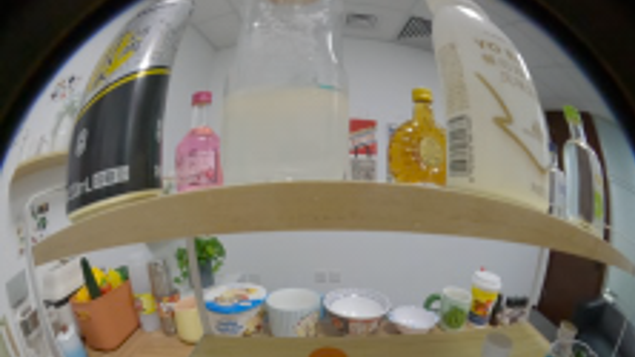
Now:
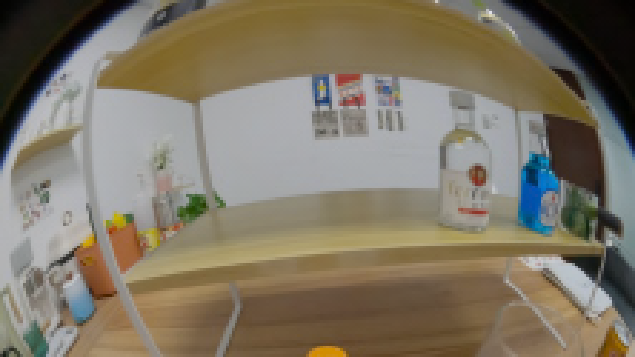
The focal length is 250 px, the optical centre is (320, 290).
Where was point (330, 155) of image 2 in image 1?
hidden
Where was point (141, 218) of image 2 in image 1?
[136, 280]
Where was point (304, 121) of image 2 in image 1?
hidden
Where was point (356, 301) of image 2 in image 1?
out of view
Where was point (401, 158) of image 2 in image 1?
hidden
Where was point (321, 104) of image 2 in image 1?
hidden
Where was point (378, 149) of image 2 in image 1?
hidden
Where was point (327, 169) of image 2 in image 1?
hidden
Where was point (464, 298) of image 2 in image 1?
out of view
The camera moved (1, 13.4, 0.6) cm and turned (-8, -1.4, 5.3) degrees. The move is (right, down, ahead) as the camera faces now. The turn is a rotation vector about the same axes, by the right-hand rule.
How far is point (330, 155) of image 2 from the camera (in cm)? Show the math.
Match in image 1: hidden, so can't triangulate
Depth by eye ≈ 168.3 cm
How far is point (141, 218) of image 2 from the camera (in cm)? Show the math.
Match in image 1: (136, 280)
Lens distortion: too large to triangulate
Depth by eye ≈ 50.2 cm
